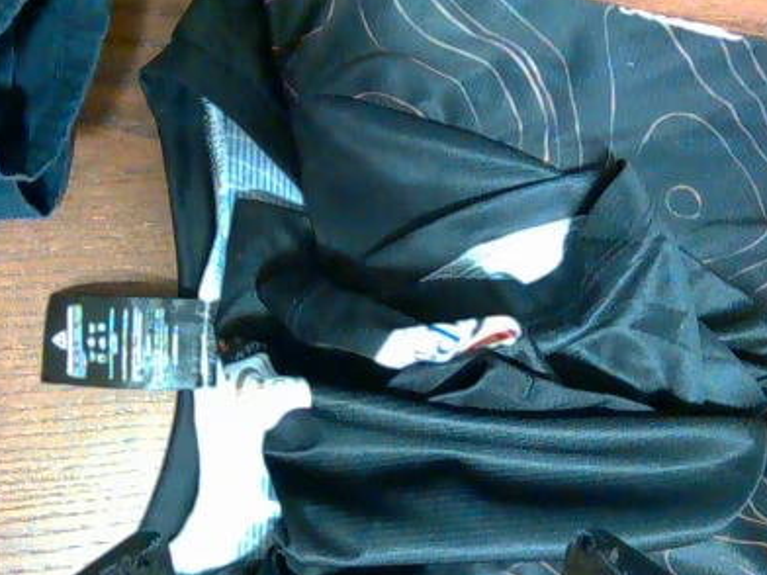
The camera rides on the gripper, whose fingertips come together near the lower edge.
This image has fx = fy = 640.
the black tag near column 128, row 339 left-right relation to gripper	Left.
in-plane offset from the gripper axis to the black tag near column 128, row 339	81 mm to the left / 22 mm down.
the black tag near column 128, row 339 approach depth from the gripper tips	120 mm.
